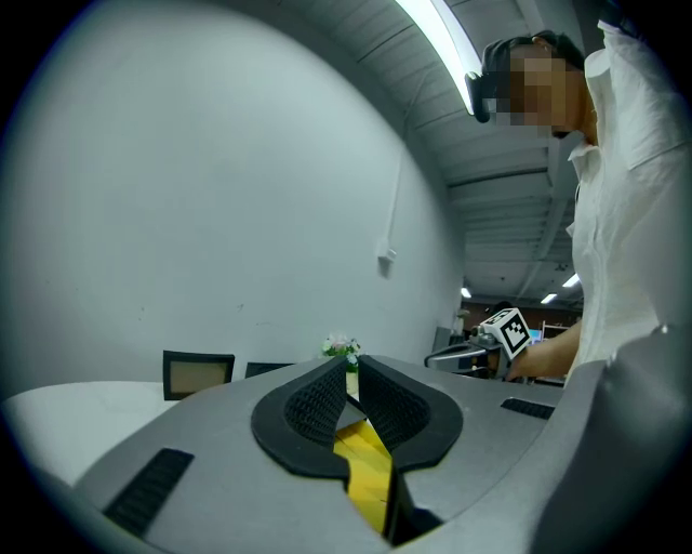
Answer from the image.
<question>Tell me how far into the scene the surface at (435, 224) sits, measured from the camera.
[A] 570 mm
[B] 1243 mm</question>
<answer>B</answer>
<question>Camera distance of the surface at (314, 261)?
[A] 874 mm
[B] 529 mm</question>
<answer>B</answer>
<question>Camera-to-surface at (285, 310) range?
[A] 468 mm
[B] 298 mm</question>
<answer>A</answer>
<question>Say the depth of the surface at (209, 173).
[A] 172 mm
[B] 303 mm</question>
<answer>B</answer>
